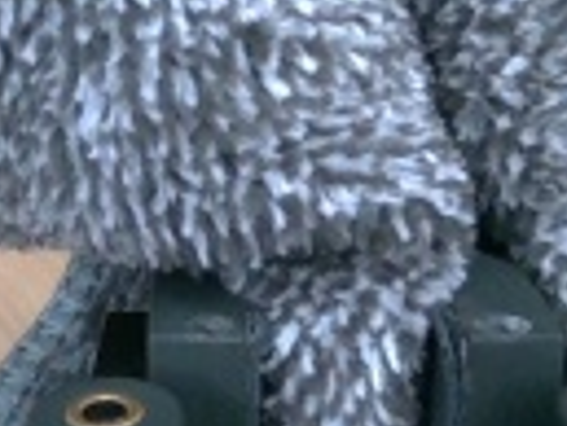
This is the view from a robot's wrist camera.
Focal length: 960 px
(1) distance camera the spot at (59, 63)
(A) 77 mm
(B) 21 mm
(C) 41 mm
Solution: A
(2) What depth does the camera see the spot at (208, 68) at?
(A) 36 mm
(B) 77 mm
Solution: B
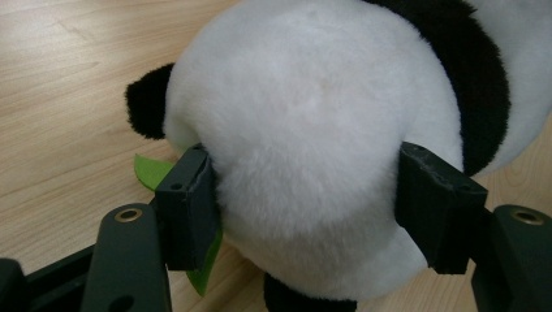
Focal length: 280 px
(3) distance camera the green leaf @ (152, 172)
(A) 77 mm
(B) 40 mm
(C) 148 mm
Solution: C
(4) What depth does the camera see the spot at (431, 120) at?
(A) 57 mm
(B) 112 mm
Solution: B
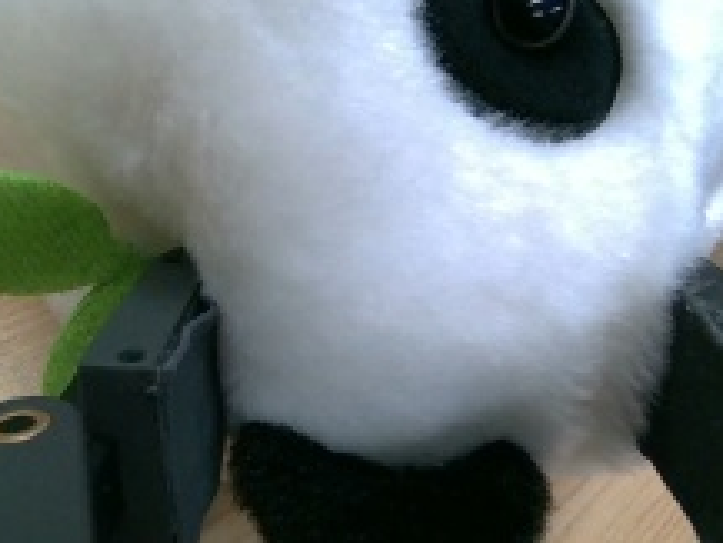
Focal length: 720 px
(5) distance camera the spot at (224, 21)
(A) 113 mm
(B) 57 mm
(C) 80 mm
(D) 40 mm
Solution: C
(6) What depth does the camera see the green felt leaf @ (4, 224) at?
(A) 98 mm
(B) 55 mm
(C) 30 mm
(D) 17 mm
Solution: A
